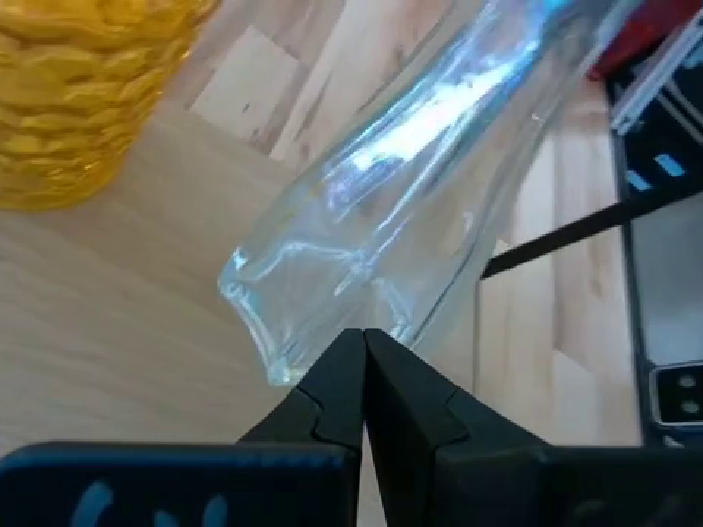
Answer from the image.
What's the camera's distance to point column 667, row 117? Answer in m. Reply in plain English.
Point column 667, row 117 lies at roughly 0.618 meters from the camera.
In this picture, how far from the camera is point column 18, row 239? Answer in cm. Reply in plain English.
From where the picture was taken, point column 18, row 239 is about 12.0 centimeters away.
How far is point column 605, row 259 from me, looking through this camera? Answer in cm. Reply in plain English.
Point column 605, row 259 sits 40.9 centimeters from the camera.
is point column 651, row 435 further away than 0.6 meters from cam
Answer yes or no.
No.
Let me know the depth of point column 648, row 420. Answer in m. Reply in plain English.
The distance from the camera to point column 648, row 420 is 0.342 meters.
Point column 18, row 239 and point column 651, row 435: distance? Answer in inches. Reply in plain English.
The distance of point column 18, row 239 from point column 651, row 435 is about 15.4 inches.
